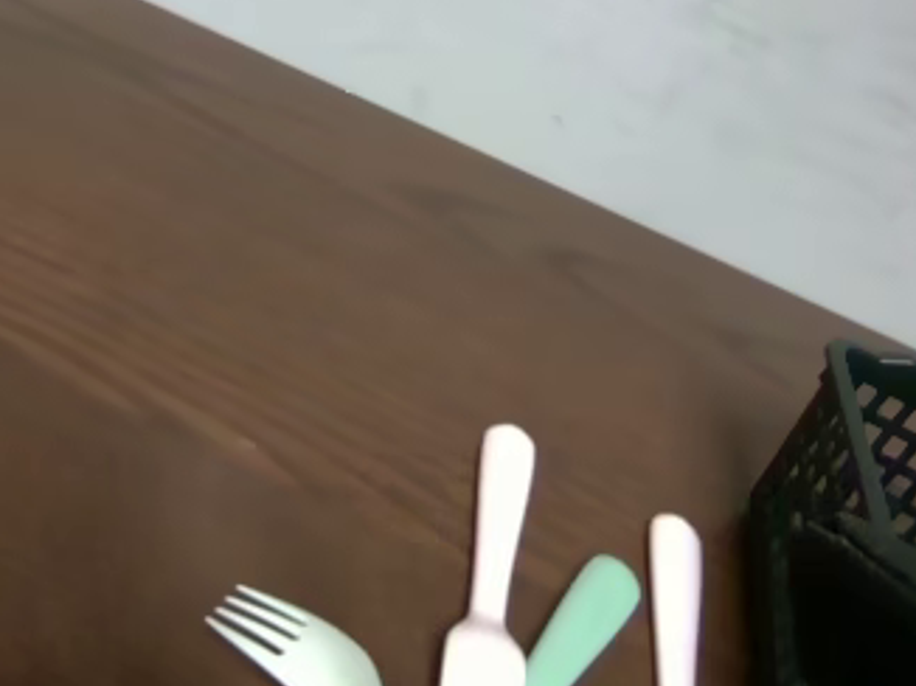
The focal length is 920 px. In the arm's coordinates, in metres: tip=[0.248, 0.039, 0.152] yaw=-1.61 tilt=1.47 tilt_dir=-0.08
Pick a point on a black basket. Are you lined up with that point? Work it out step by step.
Black basket: at (911, 454)
Going straight down, the gripper lands: below the image
Gap right in the image ≈ 0.290 m
Gap up in the image ≈ 0.212 m
Image right, in the arm's axes = (cos(yaw), sin(yaw)) = (cos(-1.61), sin(-1.61)) = (-0.039, -0.999)
Image up, in the arm's axes = (-sin(yaw), cos(yaw)) = (0.999, -0.039)
Move = gap right × image right + gap up × image up = 0.290 × (-0.039, -0.999) + 0.212 × (0.999, -0.039) = (0.200, -0.298) m
Goal = tip + move = (0.248, 0.039) + (0.200, -0.298) = (0.448, -0.259) m
Distance to move = √(0.200² + (-0.298)²) = 0.359 m
Lined up (within 0.02 m)? 0.359 ≥ 0.02, so no
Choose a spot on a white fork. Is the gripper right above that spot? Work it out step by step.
White fork: at (487, 662)
Going straight down, the gripper lands: below the image
Gap right in the image ≈ 0.113 m
Gap up in the image ≈ 0.118 m
Image right, in the arm's axes = (cos(yaw), sin(yaw)) = (cos(-1.61), sin(-1.61)) = (-0.039, -0.999)
Image up, in the arm's axes = (-sin(yaw), cos(yaw)) = (0.999, -0.039)
Move = gap right × image right + gap up × image up = 0.113 × (-0.039, -0.999) + 0.118 × (0.999, -0.039) = (0.113, -0.117) m
Goal = tip + move = (0.248, 0.039) + (0.113, -0.117) = (0.361, -0.078) m
Distance to move = √(0.113² + (-0.117)²) = 0.163 m
Lined up (within 0.02 m)? 0.163 ≥ 0.02, so no
